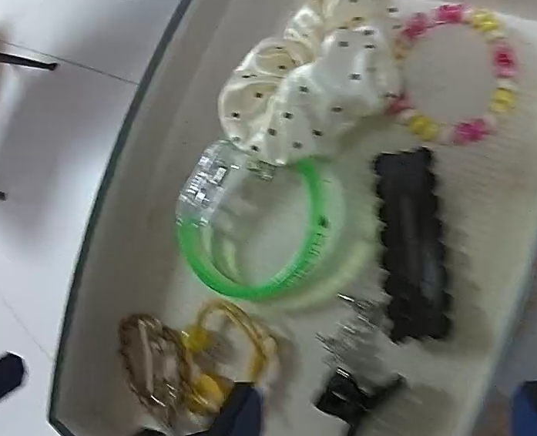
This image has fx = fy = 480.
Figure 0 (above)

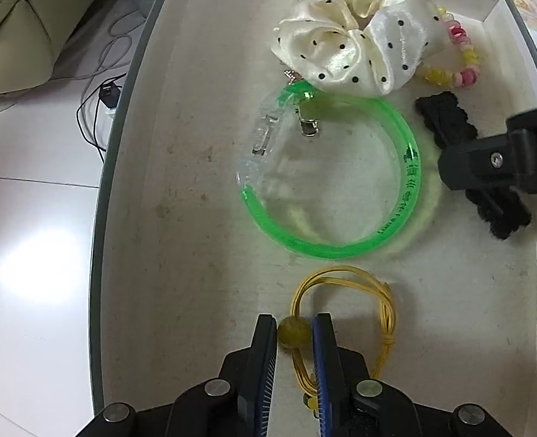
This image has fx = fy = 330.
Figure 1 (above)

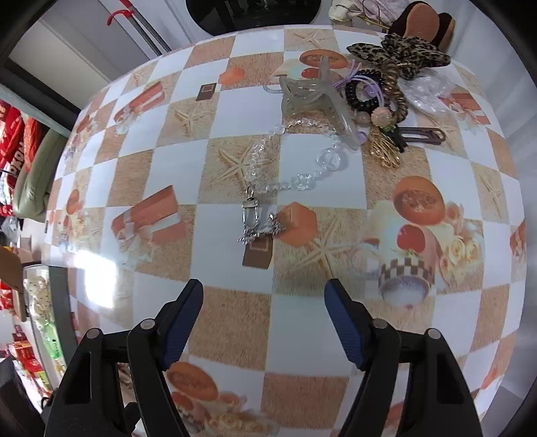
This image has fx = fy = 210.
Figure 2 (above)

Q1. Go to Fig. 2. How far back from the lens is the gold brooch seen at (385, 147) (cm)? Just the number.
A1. 13.8

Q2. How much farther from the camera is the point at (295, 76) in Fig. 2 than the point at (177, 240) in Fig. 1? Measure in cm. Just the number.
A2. 2.3

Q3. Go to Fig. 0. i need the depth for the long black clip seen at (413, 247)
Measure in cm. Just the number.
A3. 18.8

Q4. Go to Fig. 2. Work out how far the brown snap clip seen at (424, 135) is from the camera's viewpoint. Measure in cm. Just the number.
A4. 13.1

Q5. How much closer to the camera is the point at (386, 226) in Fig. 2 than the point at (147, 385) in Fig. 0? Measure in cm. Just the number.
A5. 11.1

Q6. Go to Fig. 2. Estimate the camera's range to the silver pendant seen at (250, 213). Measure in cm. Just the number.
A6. 15.4

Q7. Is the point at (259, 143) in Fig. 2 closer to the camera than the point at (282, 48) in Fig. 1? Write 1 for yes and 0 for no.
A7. 0

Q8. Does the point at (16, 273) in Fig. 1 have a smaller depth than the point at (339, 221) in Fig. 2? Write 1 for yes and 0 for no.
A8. 0

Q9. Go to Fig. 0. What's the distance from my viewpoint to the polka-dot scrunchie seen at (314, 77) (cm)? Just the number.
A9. 17.5

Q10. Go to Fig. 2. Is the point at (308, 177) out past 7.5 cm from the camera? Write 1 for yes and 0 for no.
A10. 1

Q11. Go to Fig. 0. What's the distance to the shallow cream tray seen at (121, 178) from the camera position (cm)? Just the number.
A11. 25.7

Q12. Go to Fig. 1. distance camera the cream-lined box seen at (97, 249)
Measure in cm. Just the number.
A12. 11.3

